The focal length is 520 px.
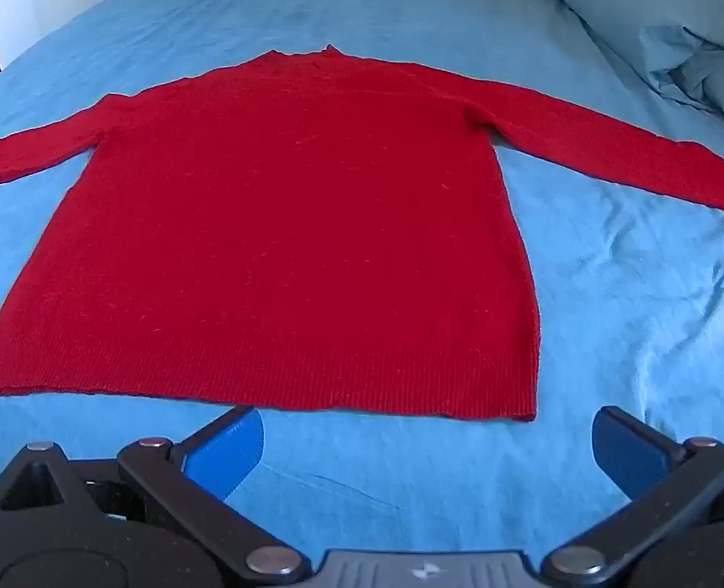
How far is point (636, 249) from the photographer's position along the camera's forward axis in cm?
38.2

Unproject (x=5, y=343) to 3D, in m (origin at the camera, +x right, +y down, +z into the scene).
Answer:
(-0.261, 0.035, 0.309)

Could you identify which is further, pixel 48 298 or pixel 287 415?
pixel 48 298

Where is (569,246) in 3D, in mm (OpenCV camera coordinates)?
(164, -39, 385)

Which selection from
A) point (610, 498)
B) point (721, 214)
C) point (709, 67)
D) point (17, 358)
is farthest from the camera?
point (709, 67)

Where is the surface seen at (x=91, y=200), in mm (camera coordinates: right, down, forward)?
(-253, -85, 428)

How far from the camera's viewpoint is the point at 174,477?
8.3 centimetres

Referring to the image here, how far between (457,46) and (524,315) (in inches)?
22.70

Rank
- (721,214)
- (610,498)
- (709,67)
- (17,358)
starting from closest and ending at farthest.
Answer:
(610,498) < (17,358) < (721,214) < (709,67)

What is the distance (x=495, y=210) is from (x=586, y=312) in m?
0.12

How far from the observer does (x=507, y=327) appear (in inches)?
12.49

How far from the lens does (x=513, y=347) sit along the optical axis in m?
0.30

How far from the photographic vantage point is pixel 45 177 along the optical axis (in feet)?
1.58

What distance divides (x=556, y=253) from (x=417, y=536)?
0.809 feet

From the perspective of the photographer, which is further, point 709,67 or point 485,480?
point 709,67

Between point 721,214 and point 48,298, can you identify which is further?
point 721,214

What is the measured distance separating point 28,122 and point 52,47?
401 mm

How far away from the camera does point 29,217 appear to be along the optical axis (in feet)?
1.41

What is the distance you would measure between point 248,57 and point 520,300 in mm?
592

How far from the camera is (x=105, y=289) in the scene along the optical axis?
1.148 feet

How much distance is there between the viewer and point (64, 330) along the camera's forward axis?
32.0 cm

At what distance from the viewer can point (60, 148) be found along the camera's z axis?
50.6 centimetres

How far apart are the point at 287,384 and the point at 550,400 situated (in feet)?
0.50
